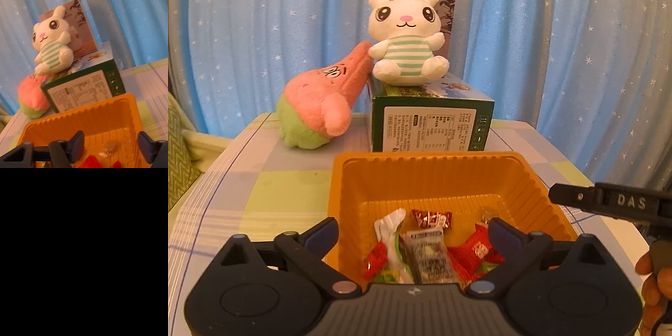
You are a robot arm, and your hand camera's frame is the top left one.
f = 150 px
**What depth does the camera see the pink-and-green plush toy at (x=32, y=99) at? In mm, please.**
465mm

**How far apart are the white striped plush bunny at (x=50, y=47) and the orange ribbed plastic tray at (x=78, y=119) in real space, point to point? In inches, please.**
7.9in

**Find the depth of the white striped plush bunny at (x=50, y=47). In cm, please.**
38.4cm

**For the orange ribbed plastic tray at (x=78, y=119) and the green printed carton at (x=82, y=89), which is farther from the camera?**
the green printed carton

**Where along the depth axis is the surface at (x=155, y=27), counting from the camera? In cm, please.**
57.4cm

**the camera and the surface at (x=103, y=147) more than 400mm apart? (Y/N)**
N

